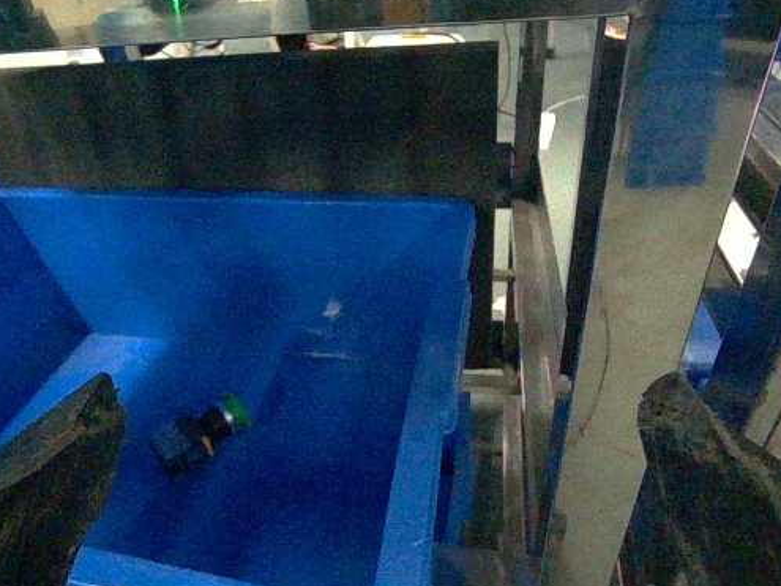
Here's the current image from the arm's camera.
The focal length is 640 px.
[request] How far is the green button from the tool's pointing line, up or down, in the wrist camera image in meters? Digits only. Count up as positive.
[reply] -0.303
[request] how much to nudge the hand left or right for the green button
In meters, please. Digits only. Positive means right.
[reply] -0.108
[request] Looking at this photo, what's the depth of the green button in meters? Digits only.
[reply] 0.502
